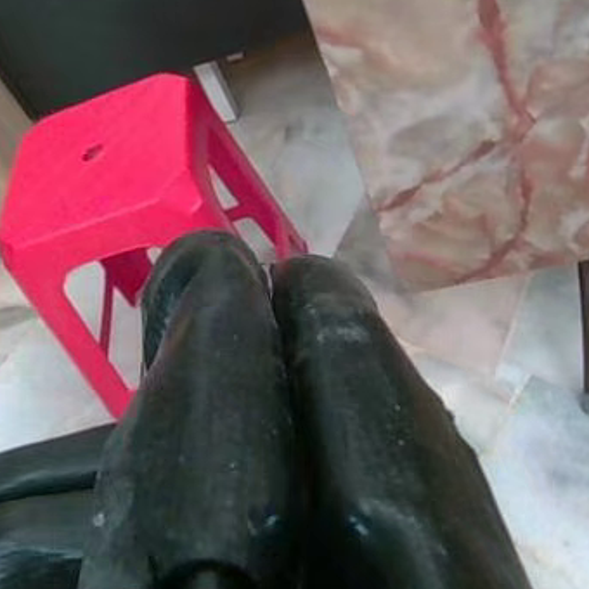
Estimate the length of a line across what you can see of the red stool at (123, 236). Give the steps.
Real span: about 36.4 cm
Edge pixels: (33, 302), (240, 151)
Apparent span = sqrt((240 - 33)^2 + (302 - 151)^2) = 256 px
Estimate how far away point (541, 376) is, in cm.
91.7
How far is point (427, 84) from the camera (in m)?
0.602
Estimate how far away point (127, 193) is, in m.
0.793
